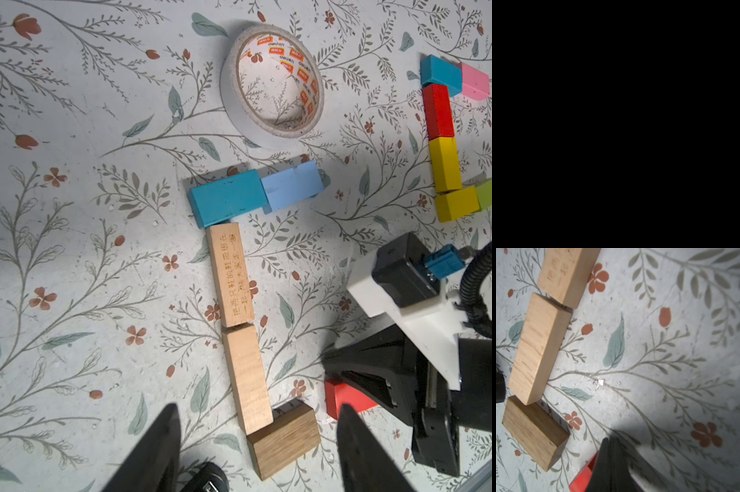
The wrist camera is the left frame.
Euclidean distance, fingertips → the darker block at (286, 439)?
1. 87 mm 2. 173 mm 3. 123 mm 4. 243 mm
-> 2.
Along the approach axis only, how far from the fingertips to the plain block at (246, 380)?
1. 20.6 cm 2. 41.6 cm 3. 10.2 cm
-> 3.
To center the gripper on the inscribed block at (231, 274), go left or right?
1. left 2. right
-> 1.
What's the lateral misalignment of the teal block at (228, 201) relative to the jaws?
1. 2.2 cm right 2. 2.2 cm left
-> 2.
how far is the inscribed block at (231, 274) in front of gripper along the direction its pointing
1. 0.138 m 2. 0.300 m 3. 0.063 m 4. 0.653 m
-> 1.
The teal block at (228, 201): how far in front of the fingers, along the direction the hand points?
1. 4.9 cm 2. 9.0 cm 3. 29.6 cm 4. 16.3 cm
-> 4.
